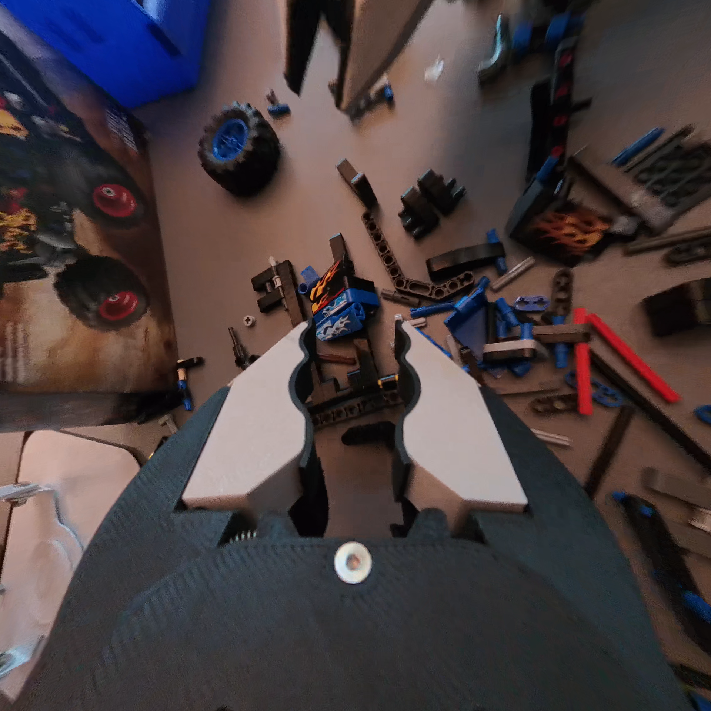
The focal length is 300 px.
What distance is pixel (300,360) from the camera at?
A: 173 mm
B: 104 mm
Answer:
B
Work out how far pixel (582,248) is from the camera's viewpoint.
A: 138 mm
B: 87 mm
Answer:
A
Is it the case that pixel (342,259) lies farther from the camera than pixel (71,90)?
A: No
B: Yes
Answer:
A
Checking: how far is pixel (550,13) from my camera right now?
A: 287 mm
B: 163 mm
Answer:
B
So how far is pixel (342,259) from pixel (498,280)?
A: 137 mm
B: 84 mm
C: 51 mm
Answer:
B
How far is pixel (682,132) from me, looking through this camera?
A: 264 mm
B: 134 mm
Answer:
B
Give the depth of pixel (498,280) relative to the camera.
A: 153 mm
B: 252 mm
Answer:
A
